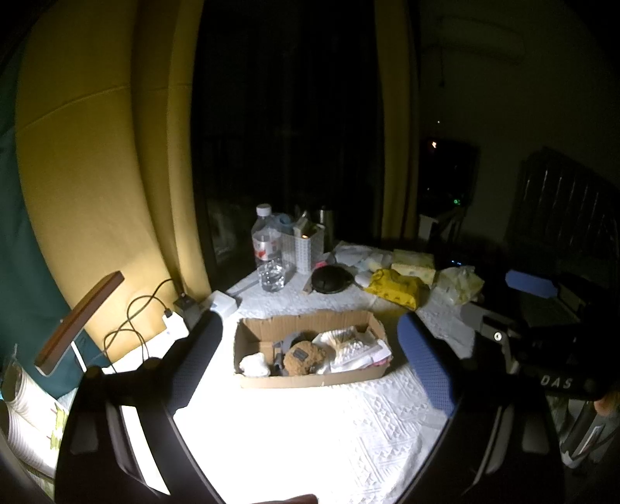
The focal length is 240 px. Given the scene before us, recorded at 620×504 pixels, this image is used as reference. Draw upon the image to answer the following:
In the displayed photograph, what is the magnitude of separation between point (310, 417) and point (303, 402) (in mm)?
33

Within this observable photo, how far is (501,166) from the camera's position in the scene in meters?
1.476

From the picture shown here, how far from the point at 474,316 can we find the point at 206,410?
1.355ft

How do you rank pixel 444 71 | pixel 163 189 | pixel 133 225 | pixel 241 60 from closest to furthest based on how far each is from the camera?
pixel 133 225, pixel 163 189, pixel 241 60, pixel 444 71

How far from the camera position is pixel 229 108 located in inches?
19.13

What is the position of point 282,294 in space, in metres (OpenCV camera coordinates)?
(-0.065, 0.115, 0.604)

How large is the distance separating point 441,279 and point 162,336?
0.717 meters

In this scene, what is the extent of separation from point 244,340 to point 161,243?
0.248m

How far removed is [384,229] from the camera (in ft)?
3.323

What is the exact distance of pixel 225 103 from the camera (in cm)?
47.0

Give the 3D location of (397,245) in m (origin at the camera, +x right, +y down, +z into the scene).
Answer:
(0.425, -0.019, 1.078)

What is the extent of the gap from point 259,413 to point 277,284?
339 mm

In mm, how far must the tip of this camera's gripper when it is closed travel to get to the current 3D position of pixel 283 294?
484

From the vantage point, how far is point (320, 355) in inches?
14.47

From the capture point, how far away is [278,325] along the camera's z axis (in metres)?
0.446

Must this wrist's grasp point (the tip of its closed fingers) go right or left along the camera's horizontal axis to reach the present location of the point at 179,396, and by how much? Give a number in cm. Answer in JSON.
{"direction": "left", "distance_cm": 4.7}

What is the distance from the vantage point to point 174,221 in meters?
0.370

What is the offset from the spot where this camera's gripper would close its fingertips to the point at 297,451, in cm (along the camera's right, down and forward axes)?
(-1.6, 27.1, 13.3)

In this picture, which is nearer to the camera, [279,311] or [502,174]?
[279,311]

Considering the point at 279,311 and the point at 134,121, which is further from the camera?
the point at 279,311

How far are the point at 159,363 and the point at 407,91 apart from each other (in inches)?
40.30

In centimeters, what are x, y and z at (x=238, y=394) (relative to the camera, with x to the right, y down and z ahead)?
(-12.2, 25.5, 35.1)

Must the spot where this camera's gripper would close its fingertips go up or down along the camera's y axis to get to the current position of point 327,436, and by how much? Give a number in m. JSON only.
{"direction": "down", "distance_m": 0.258}

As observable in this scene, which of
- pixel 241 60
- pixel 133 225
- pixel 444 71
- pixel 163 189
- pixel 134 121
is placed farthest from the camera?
pixel 444 71

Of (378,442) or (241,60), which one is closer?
(378,442)

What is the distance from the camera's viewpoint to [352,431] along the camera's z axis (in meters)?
0.294

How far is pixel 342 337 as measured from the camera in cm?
40.6
